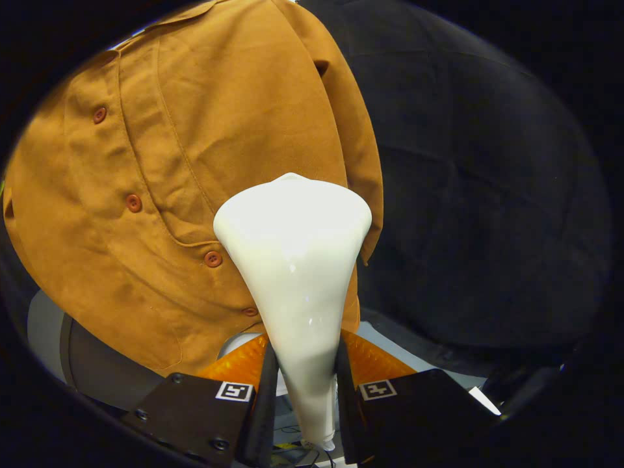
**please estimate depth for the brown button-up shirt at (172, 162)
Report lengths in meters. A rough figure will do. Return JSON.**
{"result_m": 0.12}

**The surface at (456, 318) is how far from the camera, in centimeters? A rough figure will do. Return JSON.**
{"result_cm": 56}

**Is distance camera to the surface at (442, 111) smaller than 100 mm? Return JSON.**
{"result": false}

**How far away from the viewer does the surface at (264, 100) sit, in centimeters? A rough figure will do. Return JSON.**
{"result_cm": 13}

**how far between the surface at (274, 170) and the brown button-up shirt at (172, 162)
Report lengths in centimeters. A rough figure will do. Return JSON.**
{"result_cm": 8}

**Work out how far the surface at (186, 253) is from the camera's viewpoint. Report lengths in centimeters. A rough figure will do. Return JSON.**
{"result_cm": 15}

